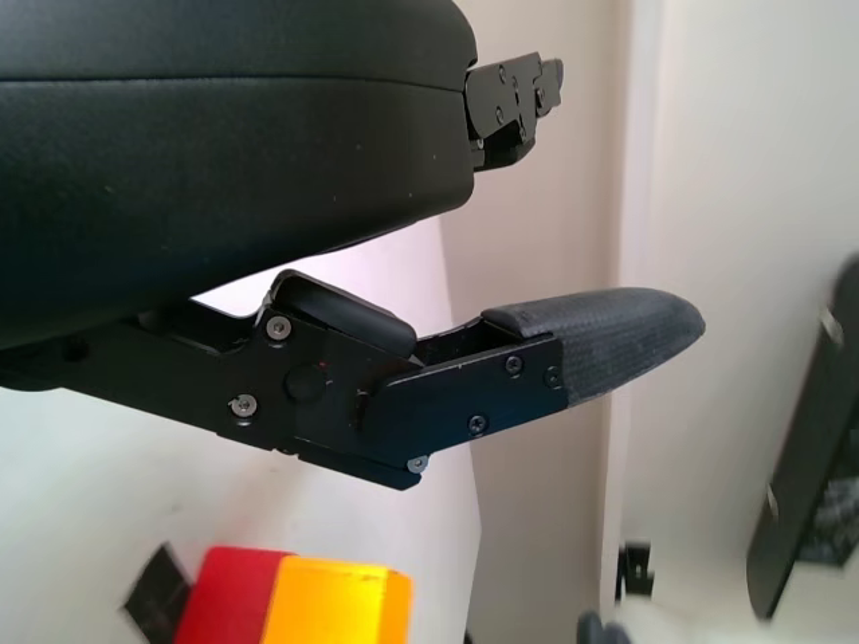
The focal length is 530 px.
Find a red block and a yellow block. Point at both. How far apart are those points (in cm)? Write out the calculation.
Red block: at (231, 596), depth ≈ 23.6 cm
Yellow block: at (326, 603), depth ≈ 22.1 cm
Gap across the image ≈ 4.7 cm
Depth gap = 23.6 − 22.1 = 1.5 cm
Total distance = √(gap across the image² + depth gap²) = √(4.7² + 1.5²) = 4.9 cm
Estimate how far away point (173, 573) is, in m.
0.231
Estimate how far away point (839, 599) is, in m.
1.266
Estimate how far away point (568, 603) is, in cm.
148.0
